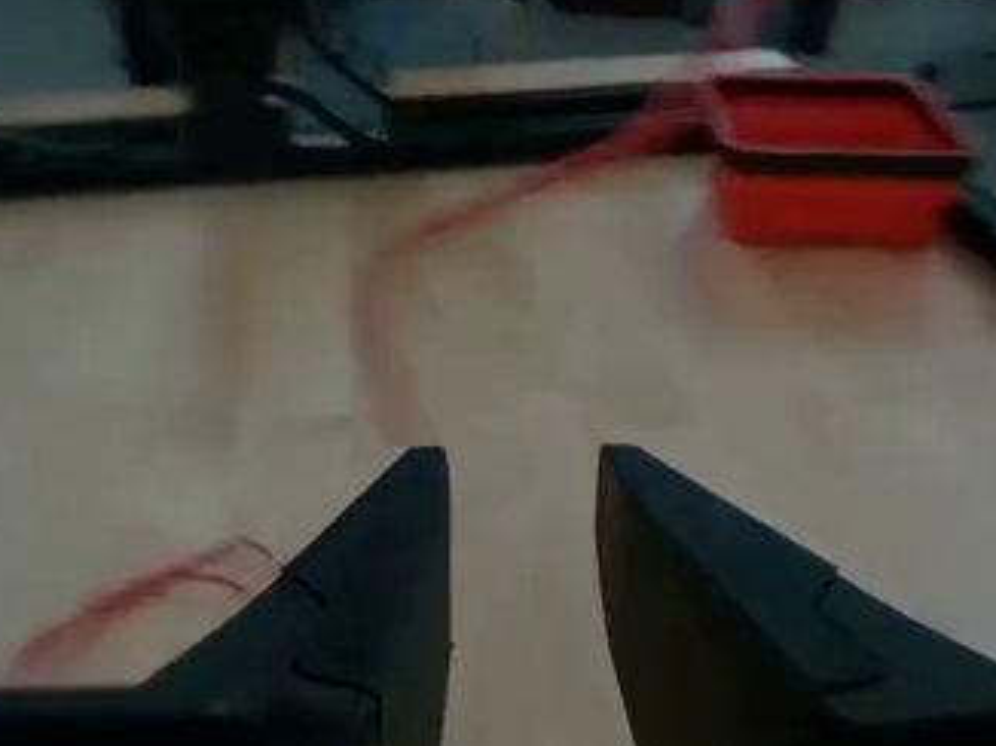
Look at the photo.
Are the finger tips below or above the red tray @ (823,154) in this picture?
Below
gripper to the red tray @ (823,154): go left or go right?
right
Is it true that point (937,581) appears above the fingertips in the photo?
No
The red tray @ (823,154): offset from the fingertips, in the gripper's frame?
169 millimeters to the right / 33 millimeters down / 350 millimeters forward
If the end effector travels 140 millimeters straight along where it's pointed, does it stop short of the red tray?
Yes
